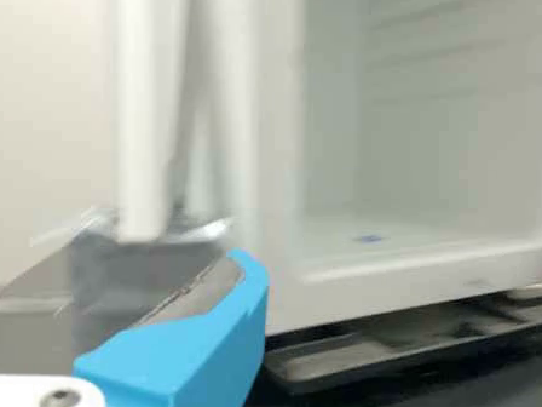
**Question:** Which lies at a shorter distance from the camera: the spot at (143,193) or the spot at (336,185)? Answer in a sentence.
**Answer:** The spot at (143,193) is closer to the camera.

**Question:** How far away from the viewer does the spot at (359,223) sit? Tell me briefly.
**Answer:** Close to 578 millimeters.

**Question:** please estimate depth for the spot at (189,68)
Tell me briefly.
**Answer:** About 376 millimeters.

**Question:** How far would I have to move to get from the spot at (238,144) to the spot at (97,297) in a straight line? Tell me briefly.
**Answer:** 129 millimeters

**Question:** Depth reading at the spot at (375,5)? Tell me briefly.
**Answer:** Estimated at 627 millimeters.

